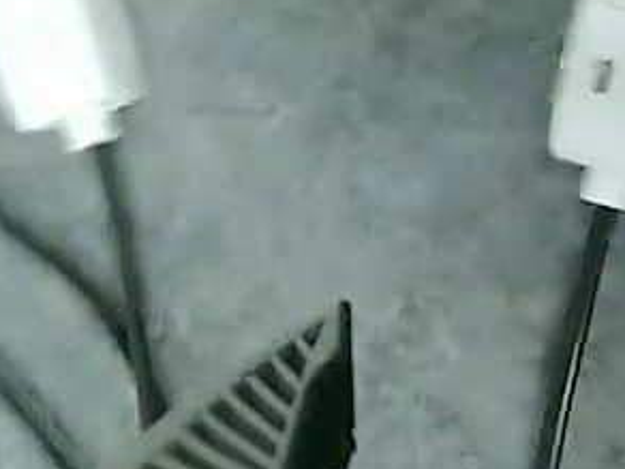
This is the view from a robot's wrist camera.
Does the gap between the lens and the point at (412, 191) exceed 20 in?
No.
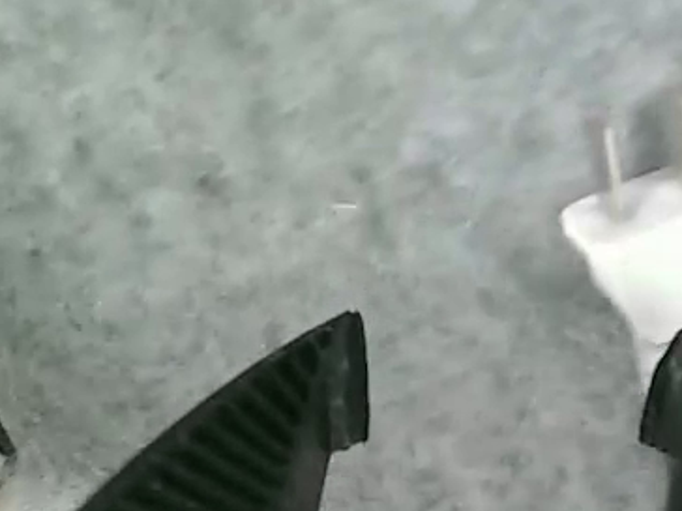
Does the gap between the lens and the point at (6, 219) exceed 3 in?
Yes.
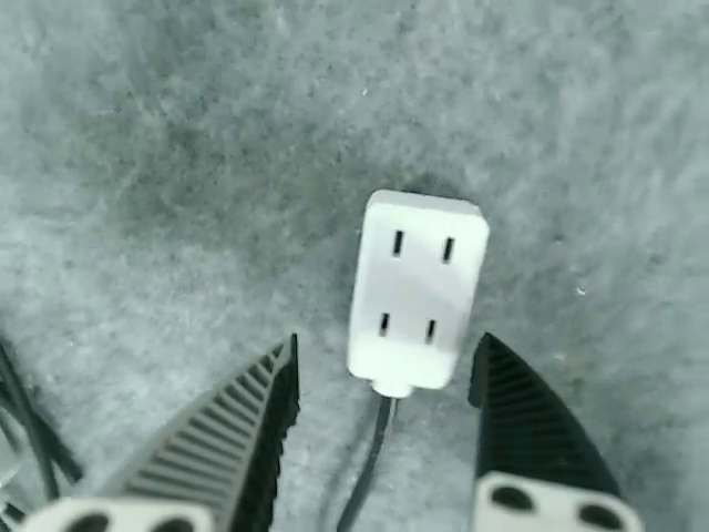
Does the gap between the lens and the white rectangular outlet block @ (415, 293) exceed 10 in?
No.
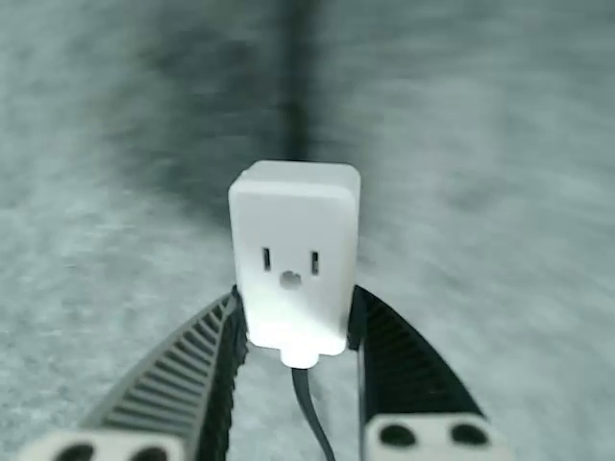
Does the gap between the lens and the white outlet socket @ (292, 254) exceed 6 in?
No.
